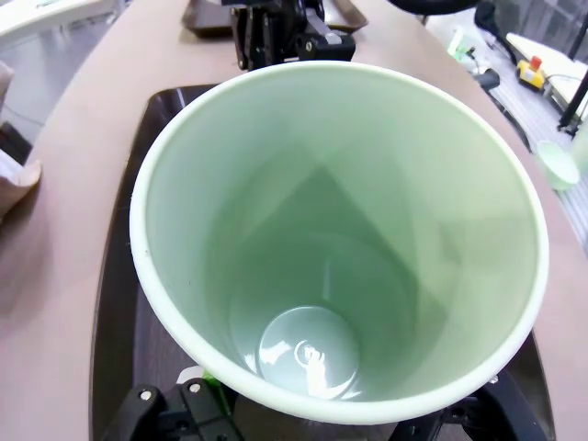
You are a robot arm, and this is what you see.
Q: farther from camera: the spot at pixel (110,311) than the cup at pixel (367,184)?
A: yes
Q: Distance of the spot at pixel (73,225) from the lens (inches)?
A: 9.6
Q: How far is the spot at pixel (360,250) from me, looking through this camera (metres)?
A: 0.159
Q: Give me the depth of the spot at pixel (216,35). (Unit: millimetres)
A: 433
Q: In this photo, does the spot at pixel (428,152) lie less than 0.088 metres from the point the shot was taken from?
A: no
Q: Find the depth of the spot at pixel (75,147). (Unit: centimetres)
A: 29.6
